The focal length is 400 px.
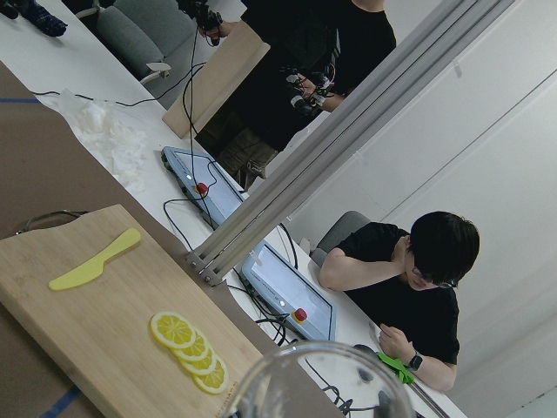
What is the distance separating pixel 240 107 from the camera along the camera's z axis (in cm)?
157.5

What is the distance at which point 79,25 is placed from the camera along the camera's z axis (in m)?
1.333

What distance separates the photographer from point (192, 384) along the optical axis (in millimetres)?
470

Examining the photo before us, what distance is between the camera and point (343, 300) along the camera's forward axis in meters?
1.302

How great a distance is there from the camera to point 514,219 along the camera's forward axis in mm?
2340

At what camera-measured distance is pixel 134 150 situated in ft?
3.073

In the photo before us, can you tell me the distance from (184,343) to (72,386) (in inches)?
5.24

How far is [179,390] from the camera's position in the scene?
45.1cm

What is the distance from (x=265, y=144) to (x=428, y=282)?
820 millimetres

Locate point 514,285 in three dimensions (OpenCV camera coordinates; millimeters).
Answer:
(1420, 469, 2426)

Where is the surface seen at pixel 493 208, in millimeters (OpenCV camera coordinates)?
(1247, 6, 2351)

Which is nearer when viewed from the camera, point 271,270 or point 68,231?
point 68,231

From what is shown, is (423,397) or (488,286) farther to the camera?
(488,286)

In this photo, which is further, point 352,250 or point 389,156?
point 389,156

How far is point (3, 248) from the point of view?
1.362 ft

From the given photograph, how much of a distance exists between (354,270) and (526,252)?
1.657 metres

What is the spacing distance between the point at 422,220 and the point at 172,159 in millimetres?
771

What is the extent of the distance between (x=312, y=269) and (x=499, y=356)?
1.596 metres

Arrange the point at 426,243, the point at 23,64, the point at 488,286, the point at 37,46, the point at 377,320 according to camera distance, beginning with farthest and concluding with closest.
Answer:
the point at 488,286 > the point at 377,320 > the point at 426,243 > the point at 37,46 > the point at 23,64

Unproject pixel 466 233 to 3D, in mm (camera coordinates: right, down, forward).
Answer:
(546, 77, 1178)

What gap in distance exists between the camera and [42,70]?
37.78 inches

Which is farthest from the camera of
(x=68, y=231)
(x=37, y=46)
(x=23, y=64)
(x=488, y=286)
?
(x=488, y=286)

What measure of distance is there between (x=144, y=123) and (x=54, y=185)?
646 mm
